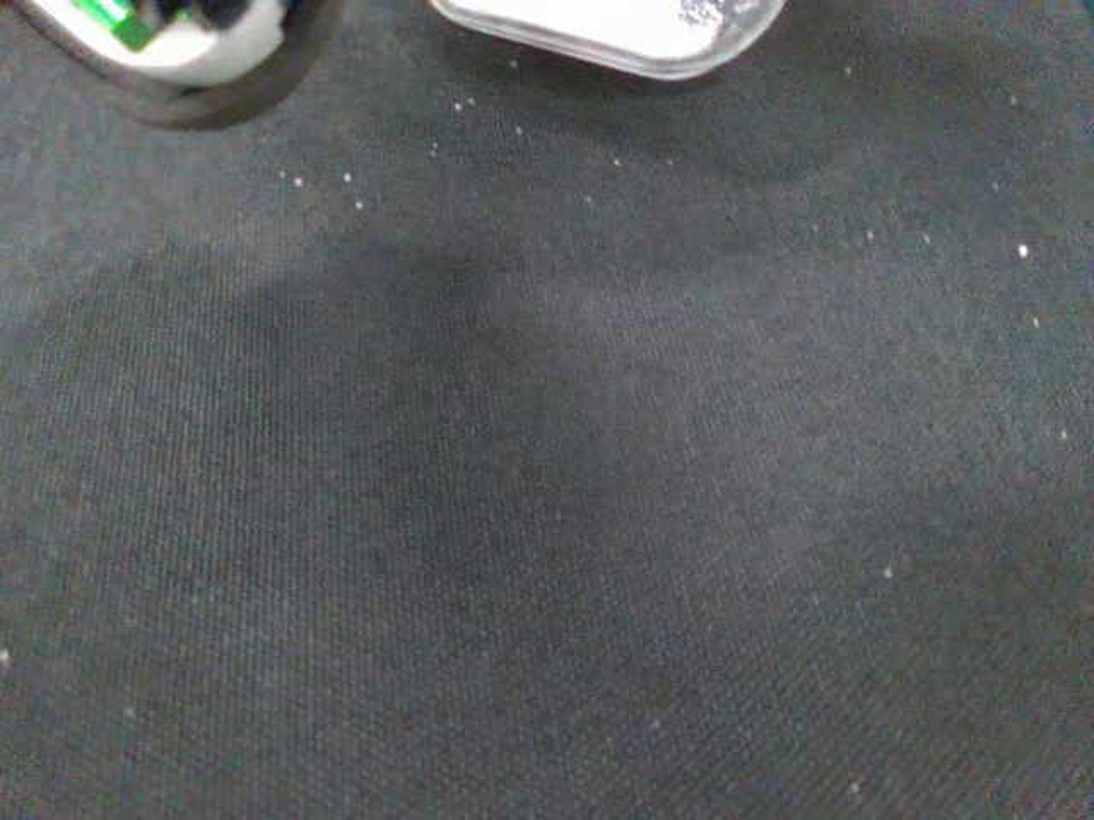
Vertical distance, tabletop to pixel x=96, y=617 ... 0 cm
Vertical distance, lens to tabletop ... 9 cm
